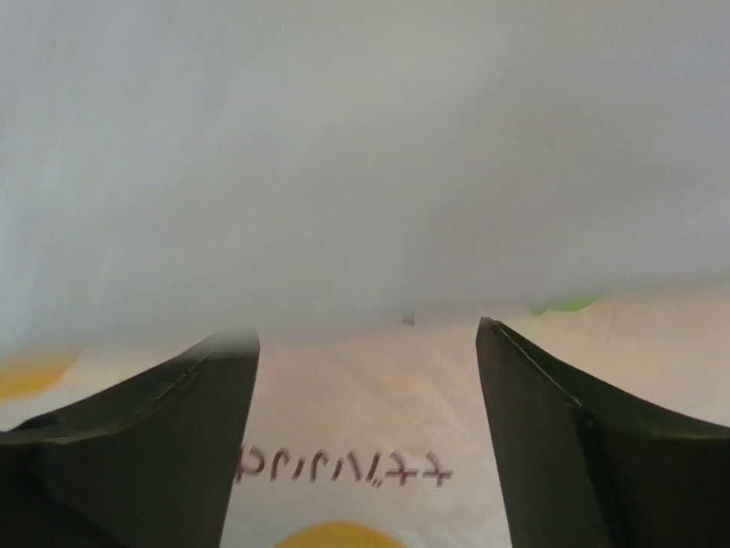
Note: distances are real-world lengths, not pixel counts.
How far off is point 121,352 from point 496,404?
224mm

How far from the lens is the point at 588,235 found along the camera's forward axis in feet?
0.770

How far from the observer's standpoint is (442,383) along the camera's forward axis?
0.903ft

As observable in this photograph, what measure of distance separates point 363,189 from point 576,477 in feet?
0.557

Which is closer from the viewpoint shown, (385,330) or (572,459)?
(572,459)

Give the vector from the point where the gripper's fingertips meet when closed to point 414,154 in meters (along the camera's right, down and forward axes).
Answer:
(0.022, -0.071, 0.071)

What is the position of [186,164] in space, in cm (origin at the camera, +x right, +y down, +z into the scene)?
(-8.2, -5.1, 22.5)

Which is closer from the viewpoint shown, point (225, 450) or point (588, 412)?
point (588, 412)

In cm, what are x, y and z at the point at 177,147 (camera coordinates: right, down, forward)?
(-8.5, -5.7, 22.2)

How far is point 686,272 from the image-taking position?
241mm

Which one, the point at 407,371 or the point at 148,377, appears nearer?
the point at 148,377

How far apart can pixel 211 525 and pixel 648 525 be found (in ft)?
0.291

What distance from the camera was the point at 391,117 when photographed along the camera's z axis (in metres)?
0.214

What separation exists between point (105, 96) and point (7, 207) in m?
0.077

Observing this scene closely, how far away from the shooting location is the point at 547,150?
218 millimetres

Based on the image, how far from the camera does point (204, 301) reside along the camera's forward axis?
257mm

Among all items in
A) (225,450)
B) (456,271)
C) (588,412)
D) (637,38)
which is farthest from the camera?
(456,271)

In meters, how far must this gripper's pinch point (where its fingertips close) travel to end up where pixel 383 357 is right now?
0.123

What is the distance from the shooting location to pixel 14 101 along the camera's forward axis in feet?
0.704

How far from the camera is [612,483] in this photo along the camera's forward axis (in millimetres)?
66

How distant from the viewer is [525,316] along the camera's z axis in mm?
255

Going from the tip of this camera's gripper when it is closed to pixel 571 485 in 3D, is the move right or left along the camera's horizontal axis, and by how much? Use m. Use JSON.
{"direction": "right", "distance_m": 0.034}

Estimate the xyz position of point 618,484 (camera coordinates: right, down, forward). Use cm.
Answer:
(3.4, 2.8, 6.5)

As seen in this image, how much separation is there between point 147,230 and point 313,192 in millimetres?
85

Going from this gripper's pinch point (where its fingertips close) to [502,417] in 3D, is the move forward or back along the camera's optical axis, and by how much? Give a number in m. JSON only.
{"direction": "back", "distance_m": 0.029}

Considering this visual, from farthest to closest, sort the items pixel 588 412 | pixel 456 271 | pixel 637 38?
pixel 456 271 > pixel 637 38 > pixel 588 412

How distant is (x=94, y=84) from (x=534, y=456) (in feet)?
0.731
